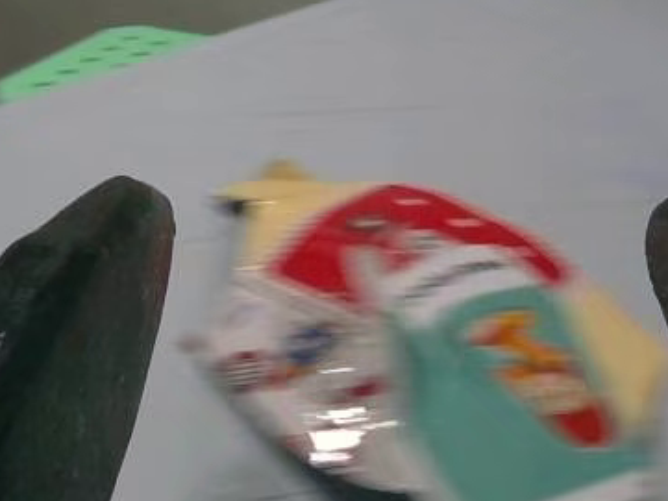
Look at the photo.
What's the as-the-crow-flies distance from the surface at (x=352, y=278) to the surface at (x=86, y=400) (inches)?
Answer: 6.3 inches.
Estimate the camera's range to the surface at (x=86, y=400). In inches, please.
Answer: 3.0 inches.
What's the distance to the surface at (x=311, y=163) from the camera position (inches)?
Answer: 13.1 inches.
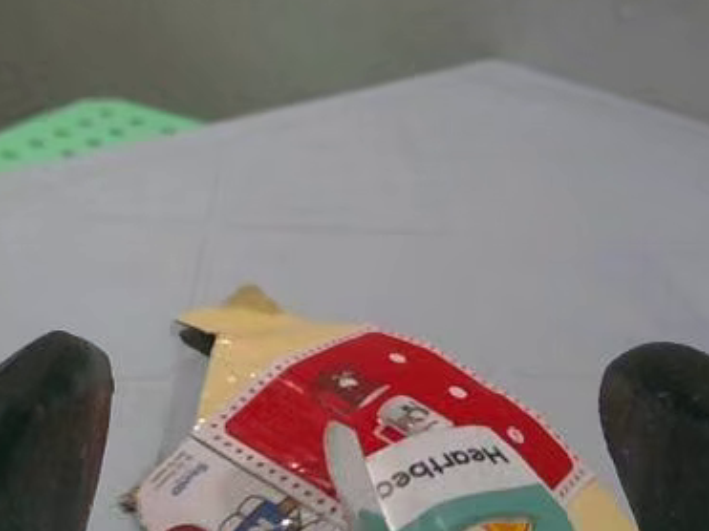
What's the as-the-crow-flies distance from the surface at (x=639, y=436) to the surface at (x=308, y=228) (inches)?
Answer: 10.4 inches.
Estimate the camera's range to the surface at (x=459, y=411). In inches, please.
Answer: 8.4 inches.
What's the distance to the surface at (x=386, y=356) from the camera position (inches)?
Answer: 9.2 inches.
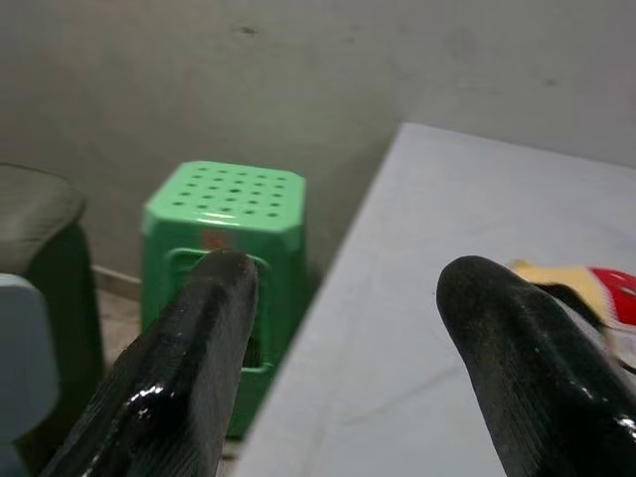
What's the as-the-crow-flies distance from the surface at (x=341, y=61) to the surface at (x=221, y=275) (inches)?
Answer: 32.2 inches.
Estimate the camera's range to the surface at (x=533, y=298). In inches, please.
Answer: 2.9 inches.
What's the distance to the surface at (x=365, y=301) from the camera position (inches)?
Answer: 10.4 inches.
